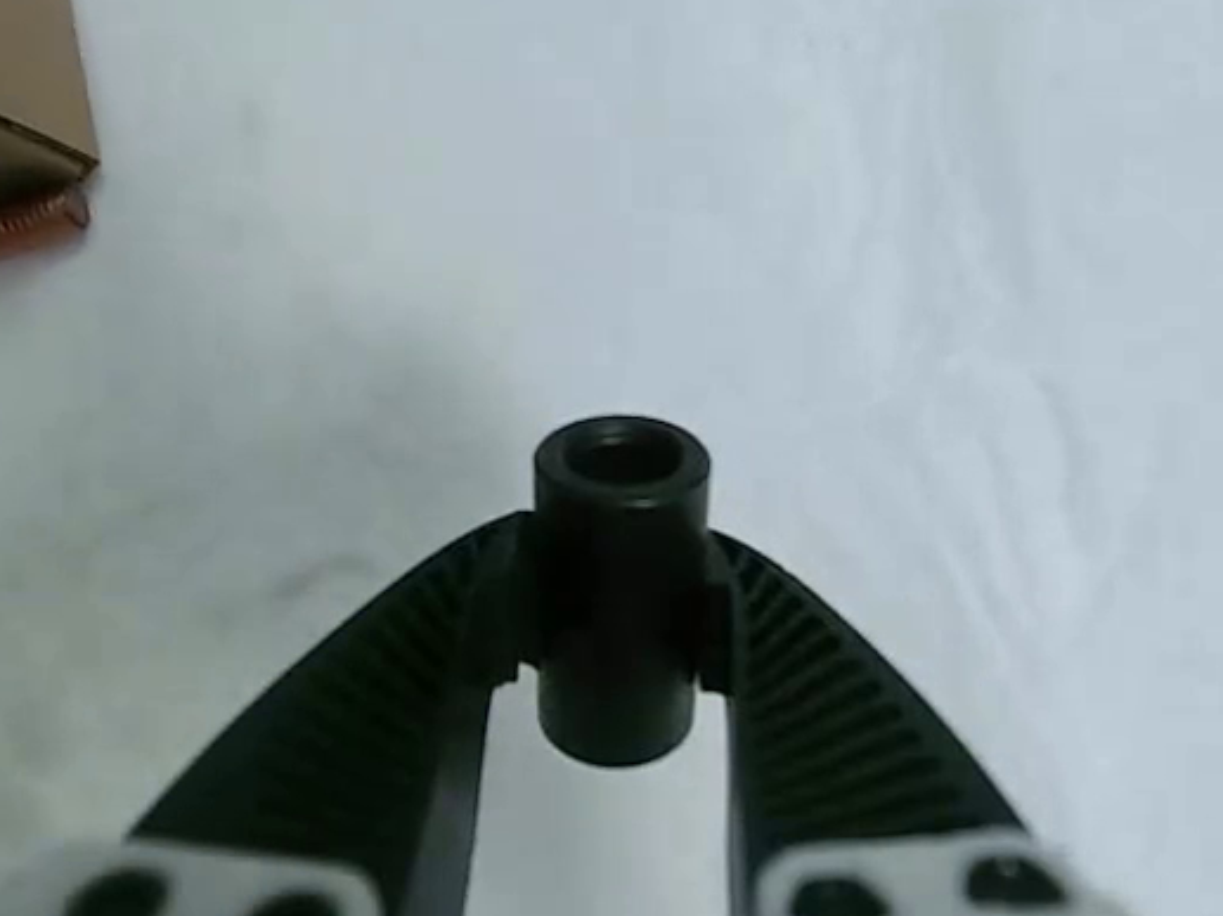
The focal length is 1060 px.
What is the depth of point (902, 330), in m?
0.18
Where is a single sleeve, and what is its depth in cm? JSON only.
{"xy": [623, 519], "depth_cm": 11.9}
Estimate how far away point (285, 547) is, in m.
0.19
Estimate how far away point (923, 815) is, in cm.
8.6
